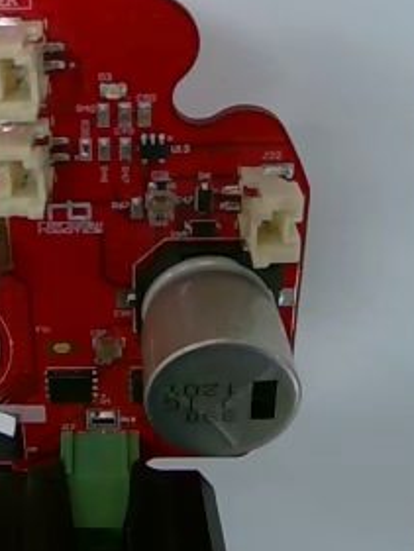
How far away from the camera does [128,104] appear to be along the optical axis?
9.1 cm

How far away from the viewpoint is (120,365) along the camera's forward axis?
0.369 ft

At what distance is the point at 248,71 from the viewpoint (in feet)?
0.365

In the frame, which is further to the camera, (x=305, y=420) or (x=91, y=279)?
(x=305, y=420)

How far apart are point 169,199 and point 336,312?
4.8cm

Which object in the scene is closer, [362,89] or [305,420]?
[362,89]

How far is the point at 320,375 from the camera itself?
143 mm

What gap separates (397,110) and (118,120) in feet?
0.158

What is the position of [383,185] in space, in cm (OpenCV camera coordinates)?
(2.8, -1.5, 12.5)

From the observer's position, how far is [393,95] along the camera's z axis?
0.118m

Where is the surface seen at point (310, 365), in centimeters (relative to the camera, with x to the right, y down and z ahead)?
(1.7, 1.5, 14.2)

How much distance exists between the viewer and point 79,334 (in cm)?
10.9

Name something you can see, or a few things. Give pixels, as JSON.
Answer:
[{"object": "green plug", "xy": [101, 475]}]

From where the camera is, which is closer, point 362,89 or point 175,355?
point 175,355

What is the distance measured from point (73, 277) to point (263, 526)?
79mm

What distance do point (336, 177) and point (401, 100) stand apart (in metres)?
0.015

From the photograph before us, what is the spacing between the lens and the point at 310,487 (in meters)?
0.157

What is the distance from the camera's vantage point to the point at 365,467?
0.513 feet
